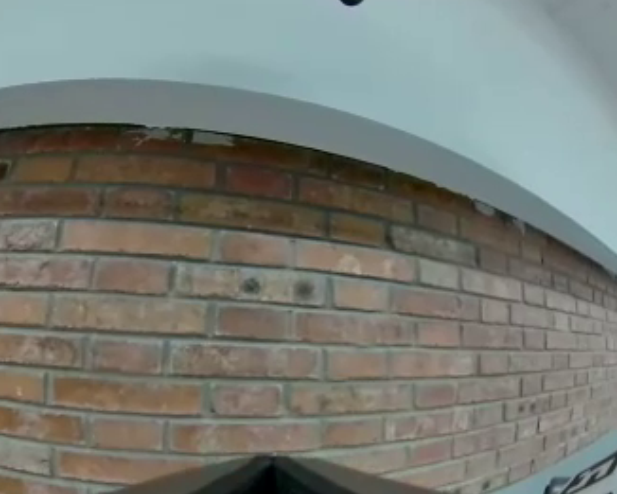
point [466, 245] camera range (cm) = 59.6
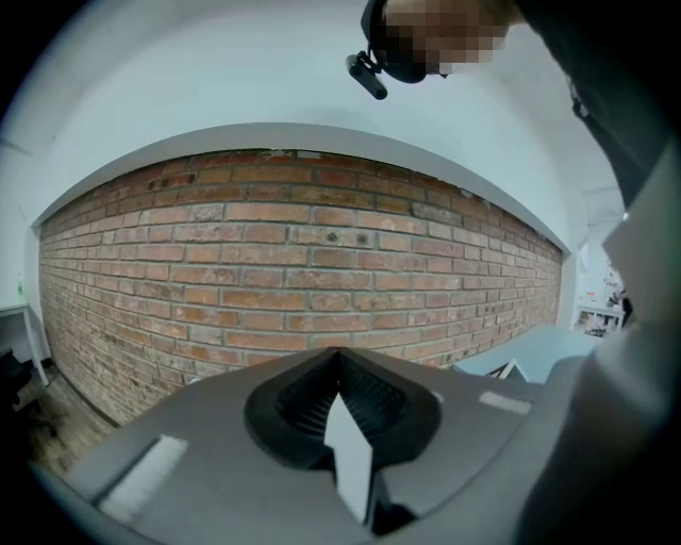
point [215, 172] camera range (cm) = 35.3
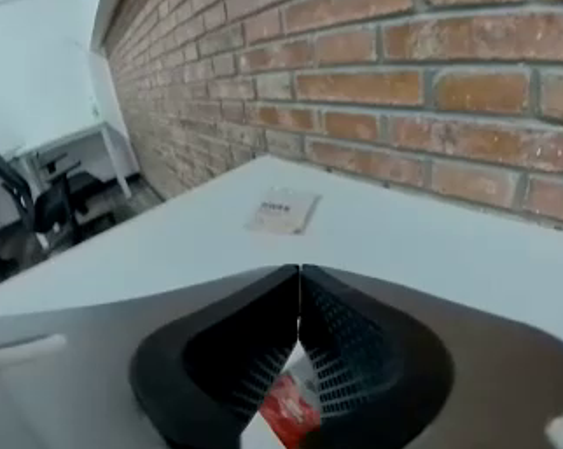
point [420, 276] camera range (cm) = 25.2
